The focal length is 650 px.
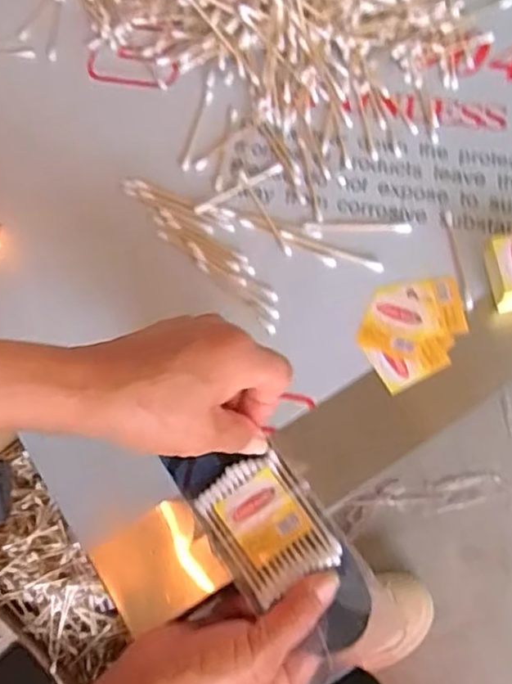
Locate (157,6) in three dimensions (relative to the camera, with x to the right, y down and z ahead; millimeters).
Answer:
(-77, -257, 521)

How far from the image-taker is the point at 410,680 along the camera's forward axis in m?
0.736

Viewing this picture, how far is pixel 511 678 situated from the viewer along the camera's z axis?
74.3cm

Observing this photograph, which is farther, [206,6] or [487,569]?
[487,569]

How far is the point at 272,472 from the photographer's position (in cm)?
37.7

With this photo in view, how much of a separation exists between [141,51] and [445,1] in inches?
9.18

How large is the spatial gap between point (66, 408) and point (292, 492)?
145mm

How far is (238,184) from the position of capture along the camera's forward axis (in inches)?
18.16

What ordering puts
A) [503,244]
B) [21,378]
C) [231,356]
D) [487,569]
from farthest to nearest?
[487,569]
[503,244]
[231,356]
[21,378]

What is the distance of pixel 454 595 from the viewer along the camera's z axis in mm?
776

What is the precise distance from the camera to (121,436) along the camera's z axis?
0.304 metres

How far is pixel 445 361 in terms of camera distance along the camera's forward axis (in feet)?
1.338

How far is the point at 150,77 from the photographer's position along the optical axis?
0.509 m

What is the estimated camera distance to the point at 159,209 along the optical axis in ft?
1.496

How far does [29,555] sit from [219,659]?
0.496 m

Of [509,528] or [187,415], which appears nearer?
[187,415]

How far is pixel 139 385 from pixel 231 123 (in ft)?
0.850

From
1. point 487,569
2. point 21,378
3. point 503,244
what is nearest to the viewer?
point 21,378

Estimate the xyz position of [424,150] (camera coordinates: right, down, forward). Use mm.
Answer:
(119, -134, 475)

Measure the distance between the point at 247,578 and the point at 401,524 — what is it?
0.504 metres

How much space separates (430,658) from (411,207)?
553 millimetres

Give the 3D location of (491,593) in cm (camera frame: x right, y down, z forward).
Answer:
(28.4, 30.5, 77.8)

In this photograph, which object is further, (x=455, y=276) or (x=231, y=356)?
(x=455, y=276)
